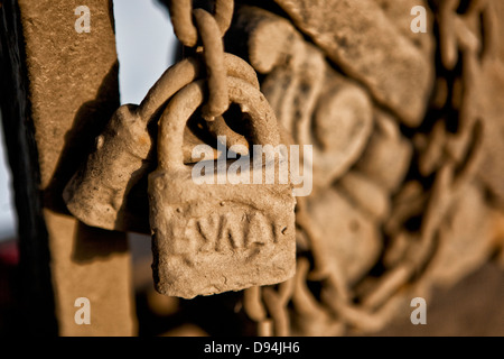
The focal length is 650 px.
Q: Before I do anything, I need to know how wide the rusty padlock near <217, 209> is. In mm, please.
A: 50 millimeters
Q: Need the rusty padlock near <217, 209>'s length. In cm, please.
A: 7.3 centimeters
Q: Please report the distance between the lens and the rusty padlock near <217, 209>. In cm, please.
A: 22.8 centimeters
